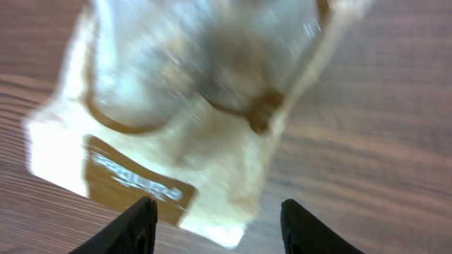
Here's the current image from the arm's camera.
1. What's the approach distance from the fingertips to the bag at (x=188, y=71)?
~0.066 meters
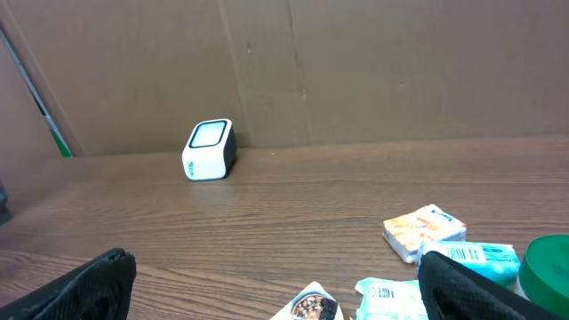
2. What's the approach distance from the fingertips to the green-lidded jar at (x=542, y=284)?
~0.064 meters
